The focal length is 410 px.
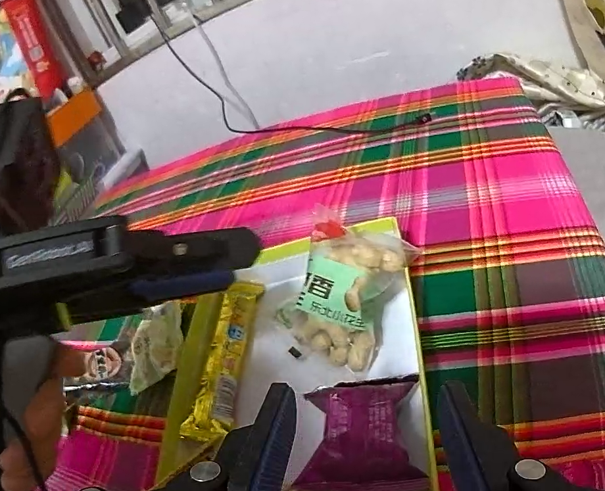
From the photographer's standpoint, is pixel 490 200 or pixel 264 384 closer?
pixel 264 384

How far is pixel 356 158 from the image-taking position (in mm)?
434

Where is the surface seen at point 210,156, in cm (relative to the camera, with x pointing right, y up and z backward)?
(-14.9, 14.3, -62.9)

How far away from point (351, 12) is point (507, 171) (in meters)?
0.491

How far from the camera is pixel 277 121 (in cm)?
83.9

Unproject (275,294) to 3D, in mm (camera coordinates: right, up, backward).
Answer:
(-21, -37, -310)

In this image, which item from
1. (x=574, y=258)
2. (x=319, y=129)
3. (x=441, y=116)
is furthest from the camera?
(x=319, y=129)

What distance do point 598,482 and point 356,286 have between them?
0.538ft

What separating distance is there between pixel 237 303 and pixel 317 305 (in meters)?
0.092

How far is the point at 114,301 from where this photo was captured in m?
0.215

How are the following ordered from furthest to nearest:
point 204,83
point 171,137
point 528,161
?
point 171,137
point 204,83
point 528,161

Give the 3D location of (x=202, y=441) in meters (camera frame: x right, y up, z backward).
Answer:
(-0.066, -0.119, -0.226)

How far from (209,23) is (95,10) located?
0.383 m

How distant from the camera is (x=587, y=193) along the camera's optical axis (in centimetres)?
48.0

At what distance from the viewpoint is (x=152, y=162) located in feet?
3.292

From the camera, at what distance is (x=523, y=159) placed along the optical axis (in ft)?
1.063

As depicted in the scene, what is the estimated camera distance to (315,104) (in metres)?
0.787

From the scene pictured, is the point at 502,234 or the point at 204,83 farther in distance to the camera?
the point at 204,83

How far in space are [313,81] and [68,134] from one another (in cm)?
56.4

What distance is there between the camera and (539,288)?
0.221 m

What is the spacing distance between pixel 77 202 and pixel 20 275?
76.9 centimetres

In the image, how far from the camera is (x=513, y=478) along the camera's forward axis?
0.063 metres
